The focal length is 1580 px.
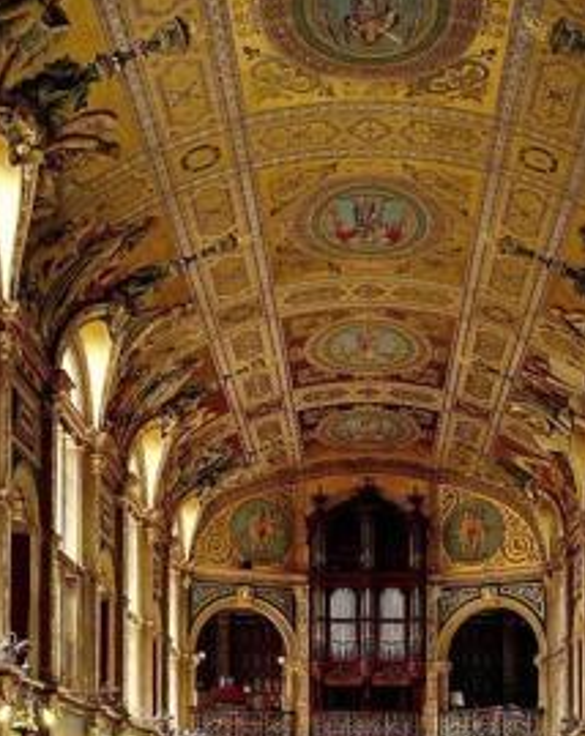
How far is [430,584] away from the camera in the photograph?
41069 mm

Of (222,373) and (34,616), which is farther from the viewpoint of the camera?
(222,373)

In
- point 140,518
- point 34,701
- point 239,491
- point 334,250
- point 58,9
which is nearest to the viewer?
point 58,9

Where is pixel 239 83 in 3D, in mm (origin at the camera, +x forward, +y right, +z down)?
(20574, -666, -3588)

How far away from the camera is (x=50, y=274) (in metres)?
22.3

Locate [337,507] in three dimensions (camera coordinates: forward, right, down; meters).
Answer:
(41.49, 1.19, 3.67)

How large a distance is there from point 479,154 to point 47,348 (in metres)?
6.76

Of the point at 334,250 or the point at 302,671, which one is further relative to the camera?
the point at 302,671

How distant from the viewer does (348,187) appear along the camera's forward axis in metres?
24.2

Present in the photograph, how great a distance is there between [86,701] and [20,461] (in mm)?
5442

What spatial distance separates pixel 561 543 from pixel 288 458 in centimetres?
705

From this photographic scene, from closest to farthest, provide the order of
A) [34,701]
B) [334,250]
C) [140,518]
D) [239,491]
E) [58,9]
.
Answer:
[58,9]
[34,701]
[334,250]
[140,518]
[239,491]

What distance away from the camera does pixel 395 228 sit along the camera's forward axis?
25.8m

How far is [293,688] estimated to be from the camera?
41.0 meters

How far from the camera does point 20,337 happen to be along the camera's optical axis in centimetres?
2113

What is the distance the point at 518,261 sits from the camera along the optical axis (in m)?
25.7

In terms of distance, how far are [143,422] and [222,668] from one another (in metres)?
13.4

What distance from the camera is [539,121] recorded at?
21.1 m

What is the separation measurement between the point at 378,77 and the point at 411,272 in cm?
697

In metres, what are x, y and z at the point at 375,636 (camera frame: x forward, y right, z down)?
(41.21, 2.20, 7.07)

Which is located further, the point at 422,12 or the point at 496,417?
the point at 496,417

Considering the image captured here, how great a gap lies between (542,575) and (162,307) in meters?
17.6

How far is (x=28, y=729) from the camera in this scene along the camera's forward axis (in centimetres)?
1995
